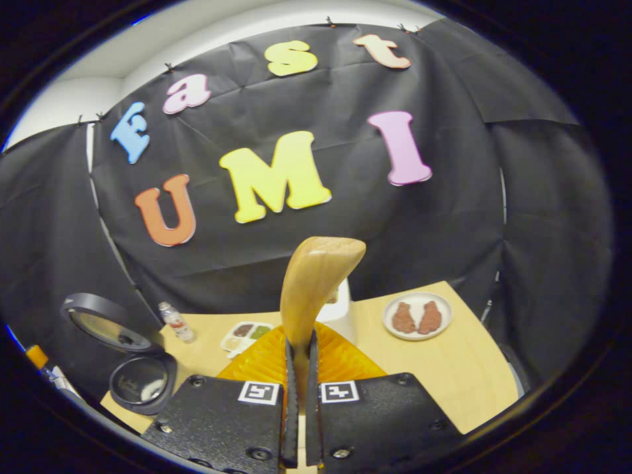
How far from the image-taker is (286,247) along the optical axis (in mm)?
778

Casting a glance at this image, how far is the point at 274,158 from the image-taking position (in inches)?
28.12

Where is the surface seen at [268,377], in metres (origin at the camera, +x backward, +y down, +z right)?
(-0.072, 0.070, -0.019)

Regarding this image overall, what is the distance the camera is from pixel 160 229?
0.746 meters

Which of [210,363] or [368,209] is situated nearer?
[210,363]

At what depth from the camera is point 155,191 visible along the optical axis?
2.306 feet

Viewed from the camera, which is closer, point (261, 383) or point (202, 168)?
point (261, 383)

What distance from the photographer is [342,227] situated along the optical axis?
75.3 centimetres

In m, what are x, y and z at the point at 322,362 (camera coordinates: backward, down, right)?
(-0.088, 0.070, 0.005)

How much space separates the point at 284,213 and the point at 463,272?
82.4cm

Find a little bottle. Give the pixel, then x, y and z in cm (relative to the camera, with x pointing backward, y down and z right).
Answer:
(177, 322), at (-53.8, 32.2, -45.2)

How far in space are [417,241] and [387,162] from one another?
34.9 cm

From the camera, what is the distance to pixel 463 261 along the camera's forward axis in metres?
0.758

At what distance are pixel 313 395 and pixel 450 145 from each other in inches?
36.69

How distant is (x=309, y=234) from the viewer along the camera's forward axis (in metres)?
0.766

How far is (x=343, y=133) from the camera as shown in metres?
0.680

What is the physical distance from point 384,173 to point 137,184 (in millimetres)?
1049

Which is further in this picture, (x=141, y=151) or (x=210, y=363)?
(x=141, y=151)
